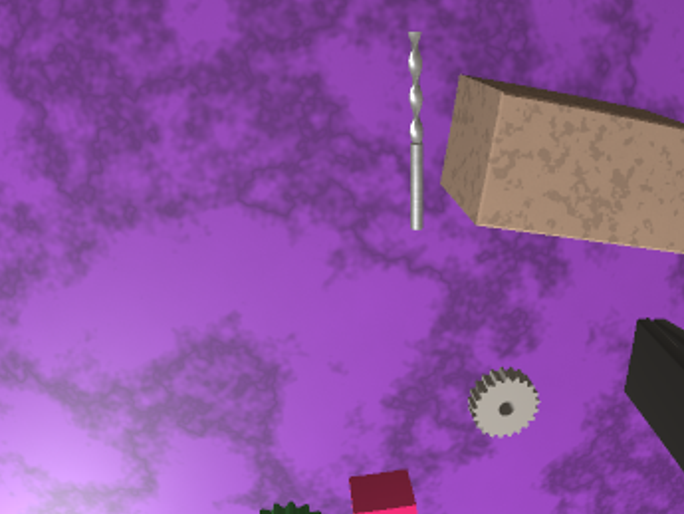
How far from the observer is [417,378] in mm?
297

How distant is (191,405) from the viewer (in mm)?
294

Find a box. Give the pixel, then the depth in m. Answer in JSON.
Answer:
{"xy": [573, 165], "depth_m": 0.216}

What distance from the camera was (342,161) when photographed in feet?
0.869

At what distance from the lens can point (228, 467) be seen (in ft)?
1.001

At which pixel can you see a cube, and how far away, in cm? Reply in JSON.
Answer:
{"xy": [383, 513], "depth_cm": 28.8}

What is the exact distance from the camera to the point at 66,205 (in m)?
0.262

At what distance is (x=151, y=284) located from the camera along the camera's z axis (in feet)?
0.901

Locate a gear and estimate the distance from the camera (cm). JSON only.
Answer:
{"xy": [502, 401], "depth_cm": 29.3}
